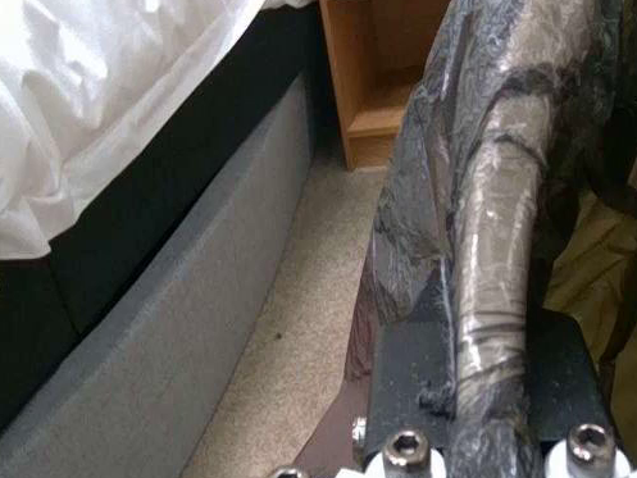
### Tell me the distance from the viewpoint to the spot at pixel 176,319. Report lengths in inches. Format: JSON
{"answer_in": 29.1}

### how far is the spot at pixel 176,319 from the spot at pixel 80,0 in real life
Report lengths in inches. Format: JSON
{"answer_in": 10.7}

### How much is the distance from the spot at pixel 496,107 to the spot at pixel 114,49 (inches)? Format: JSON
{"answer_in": 22.8}

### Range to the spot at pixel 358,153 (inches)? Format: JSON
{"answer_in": 49.0}

